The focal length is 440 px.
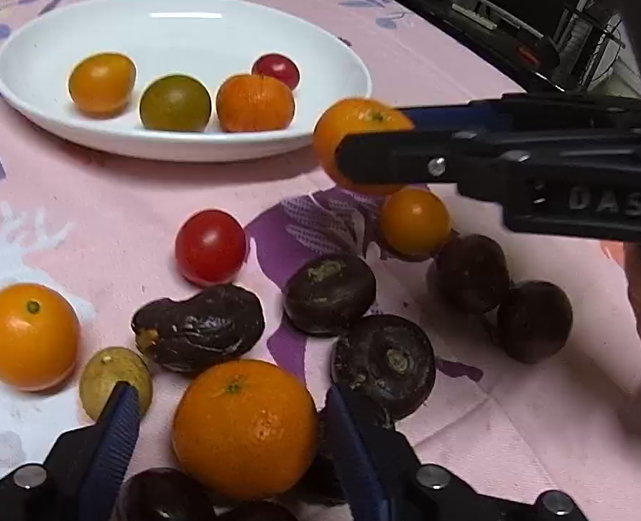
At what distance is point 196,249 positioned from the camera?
167 mm

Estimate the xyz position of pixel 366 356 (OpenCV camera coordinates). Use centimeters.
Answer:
(1.8, 3.5, 16.2)

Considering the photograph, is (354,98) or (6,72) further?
(6,72)

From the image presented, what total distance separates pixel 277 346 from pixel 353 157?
0.079 meters

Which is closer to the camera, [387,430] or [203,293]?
[387,430]

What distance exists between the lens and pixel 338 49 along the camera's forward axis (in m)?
0.324

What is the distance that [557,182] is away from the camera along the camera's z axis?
0.097 meters

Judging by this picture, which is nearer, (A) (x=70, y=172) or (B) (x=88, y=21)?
(A) (x=70, y=172)

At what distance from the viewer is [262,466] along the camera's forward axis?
111 mm

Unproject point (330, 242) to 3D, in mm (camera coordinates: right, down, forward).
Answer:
(5, -9, 221)

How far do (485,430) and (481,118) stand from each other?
131mm

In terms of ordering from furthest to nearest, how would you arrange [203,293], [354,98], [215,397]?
[354,98] > [203,293] > [215,397]

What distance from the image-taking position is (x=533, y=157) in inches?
3.86

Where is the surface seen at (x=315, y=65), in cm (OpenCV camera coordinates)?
(0.1, -15.5, 33.0)

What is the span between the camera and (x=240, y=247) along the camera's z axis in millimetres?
177

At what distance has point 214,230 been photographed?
170mm

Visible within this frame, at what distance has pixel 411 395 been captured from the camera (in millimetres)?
160

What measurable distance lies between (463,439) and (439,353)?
0.142 ft

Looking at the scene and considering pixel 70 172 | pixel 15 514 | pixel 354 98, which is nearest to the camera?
pixel 15 514

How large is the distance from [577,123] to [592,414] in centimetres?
14.9

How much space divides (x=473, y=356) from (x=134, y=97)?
244 millimetres

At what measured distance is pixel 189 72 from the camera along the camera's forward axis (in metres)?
0.287

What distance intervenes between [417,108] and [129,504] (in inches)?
7.20
